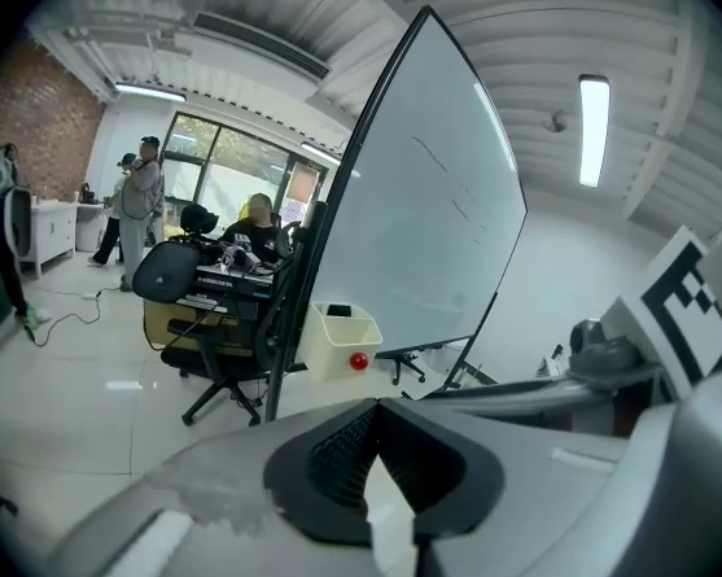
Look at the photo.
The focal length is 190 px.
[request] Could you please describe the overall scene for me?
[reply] This is a bright indoor workspace with a glossy tiled floor, a large whiteboard and ceiling lights. Several people are on the left side, some standing and one seated near the windows. Dark gripper jaws are visible at the bottom of the view.
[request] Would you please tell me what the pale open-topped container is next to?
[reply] It is next to the lower left corner of the whiteboard.
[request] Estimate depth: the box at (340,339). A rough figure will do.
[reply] 36 cm.
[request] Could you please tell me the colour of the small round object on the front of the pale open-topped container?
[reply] The small round object is red.
